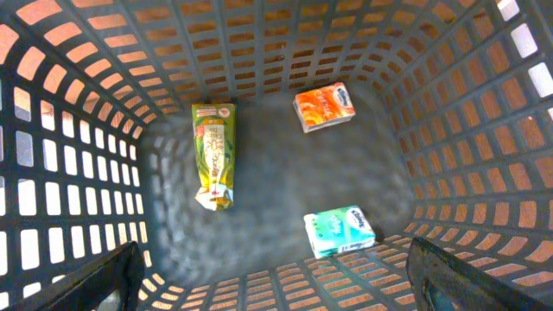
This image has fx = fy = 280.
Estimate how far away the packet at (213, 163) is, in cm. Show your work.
Real size: about 13.4 cm
Edges: (213, 104), (213, 209)
Apparent size = 209 - 104 = 105 px
Distance = focal length * real size / apparent size = 280 * 13.4 / 105 = 35.7 cm
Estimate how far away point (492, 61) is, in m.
0.245
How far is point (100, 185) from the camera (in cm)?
27.8
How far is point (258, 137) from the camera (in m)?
0.400
